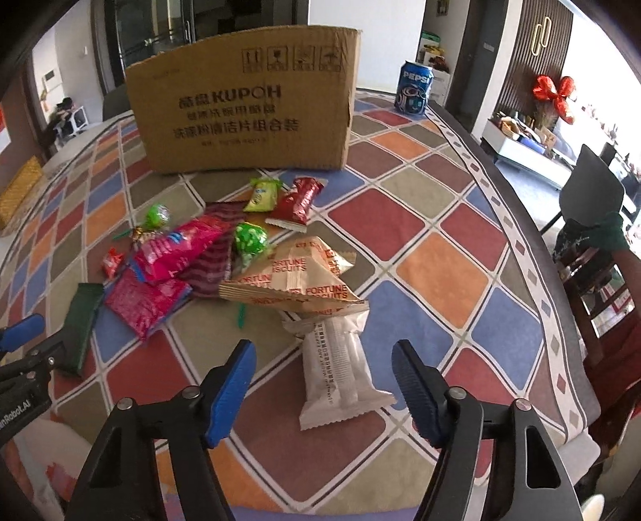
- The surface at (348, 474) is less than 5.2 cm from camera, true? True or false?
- False
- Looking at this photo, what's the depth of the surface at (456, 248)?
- 19.8 cm
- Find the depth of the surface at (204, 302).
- 15.9 cm
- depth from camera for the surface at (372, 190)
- 23.2 cm
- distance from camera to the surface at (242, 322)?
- 15.3 cm
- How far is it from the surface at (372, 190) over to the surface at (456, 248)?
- 9.9 cm
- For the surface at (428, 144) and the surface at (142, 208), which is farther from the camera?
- The surface at (428, 144)
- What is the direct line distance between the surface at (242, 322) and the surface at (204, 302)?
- 3.3 cm
